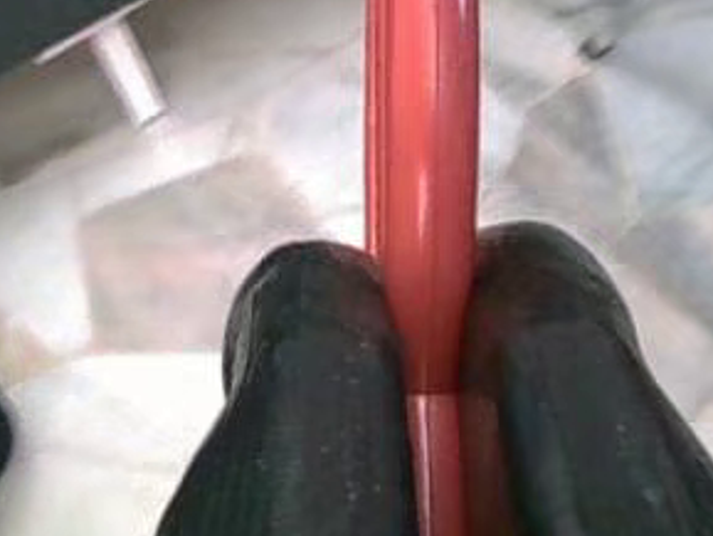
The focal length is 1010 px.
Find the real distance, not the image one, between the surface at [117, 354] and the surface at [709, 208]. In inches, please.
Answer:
24.7 inches
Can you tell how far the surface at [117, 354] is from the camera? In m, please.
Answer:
1.050 meters
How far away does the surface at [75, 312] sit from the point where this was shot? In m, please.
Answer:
1.090 meters
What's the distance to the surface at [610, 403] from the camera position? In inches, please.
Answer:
2.7 inches
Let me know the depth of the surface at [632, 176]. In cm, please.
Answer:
106.8 centimeters
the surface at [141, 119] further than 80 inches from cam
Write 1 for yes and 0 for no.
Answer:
0
